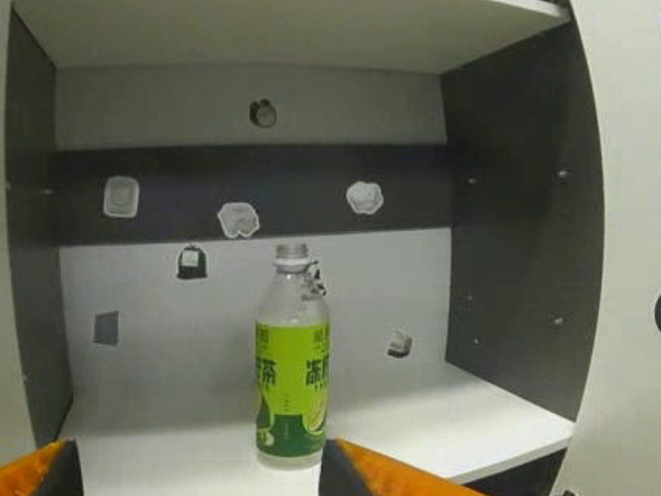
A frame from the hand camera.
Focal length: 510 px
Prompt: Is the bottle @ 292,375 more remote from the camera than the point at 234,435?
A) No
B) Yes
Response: A)

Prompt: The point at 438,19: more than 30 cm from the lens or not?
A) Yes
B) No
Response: A)

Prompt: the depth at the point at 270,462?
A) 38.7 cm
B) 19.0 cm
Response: A)

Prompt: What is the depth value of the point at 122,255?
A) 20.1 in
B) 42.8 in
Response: A)

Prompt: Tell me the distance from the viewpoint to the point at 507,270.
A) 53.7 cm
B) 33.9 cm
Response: A)

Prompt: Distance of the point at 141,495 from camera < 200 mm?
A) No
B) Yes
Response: A)

